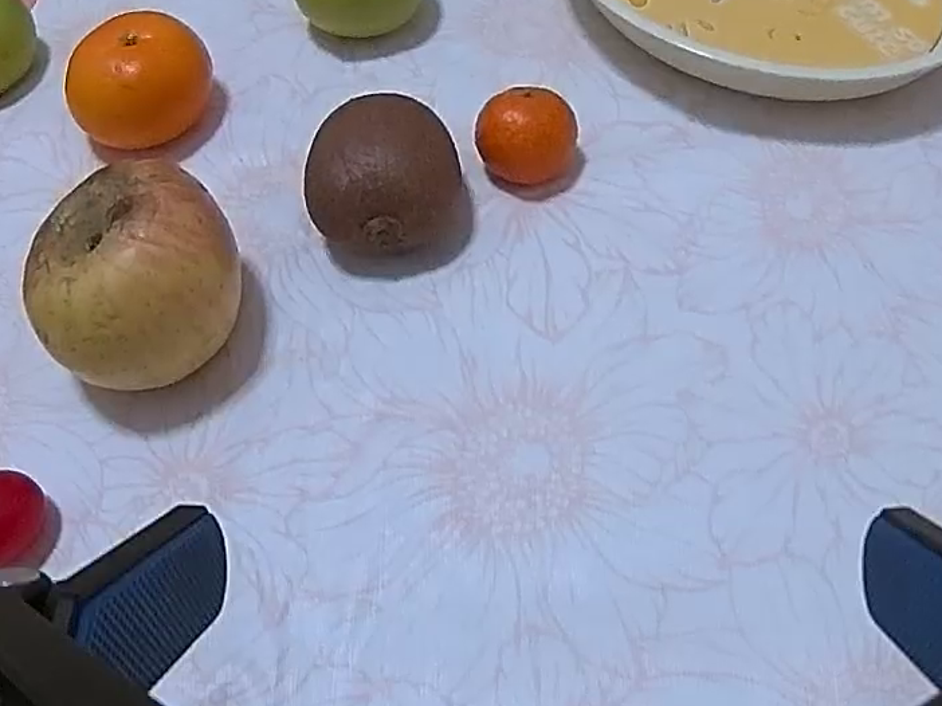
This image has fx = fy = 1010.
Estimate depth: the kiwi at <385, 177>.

32.5 centimeters.

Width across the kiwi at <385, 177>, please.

5.3 centimeters.

